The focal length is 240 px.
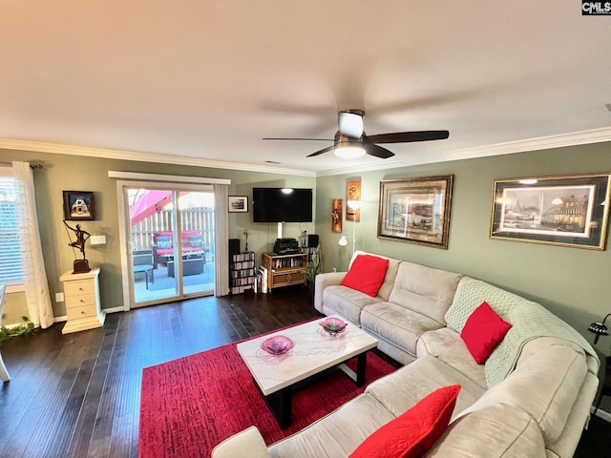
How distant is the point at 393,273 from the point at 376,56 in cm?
281

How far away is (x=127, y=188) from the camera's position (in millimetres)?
3689

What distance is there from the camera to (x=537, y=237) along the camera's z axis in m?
2.44

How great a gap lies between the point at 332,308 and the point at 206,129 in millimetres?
2716

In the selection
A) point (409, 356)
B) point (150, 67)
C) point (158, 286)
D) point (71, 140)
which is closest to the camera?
point (150, 67)

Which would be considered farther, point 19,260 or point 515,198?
point 19,260

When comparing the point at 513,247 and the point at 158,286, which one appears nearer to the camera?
the point at 513,247

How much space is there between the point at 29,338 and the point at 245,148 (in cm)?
353

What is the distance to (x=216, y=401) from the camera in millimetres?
2102

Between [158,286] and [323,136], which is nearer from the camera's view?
[323,136]

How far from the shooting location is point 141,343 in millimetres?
2945

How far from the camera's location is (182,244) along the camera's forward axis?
4227mm

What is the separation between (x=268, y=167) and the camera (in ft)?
15.4

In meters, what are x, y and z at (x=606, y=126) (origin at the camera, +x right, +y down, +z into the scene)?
(2.45, -0.84, 1.99)

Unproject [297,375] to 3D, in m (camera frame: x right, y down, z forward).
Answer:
(-0.06, 1.10, 1.83)

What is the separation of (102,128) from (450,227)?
4062 mm

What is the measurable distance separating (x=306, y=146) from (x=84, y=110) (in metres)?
2.06

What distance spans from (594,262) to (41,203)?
611 centimetres

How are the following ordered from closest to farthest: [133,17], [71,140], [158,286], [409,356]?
[133,17] < [409,356] < [71,140] < [158,286]

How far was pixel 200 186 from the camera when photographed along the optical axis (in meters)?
4.19

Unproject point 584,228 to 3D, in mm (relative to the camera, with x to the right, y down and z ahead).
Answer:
(2469, -4, 2160)

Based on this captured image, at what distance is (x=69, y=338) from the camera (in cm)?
300

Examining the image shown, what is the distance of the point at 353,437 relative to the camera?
1.34 metres
